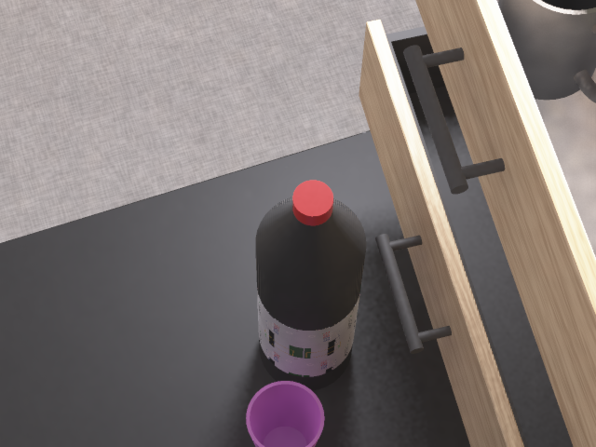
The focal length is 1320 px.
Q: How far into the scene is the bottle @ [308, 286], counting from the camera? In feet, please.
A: 3.4 feet.
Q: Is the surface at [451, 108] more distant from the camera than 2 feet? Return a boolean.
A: True
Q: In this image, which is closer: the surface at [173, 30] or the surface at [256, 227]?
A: The surface at [256, 227].
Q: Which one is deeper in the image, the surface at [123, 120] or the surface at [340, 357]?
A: The surface at [123, 120].
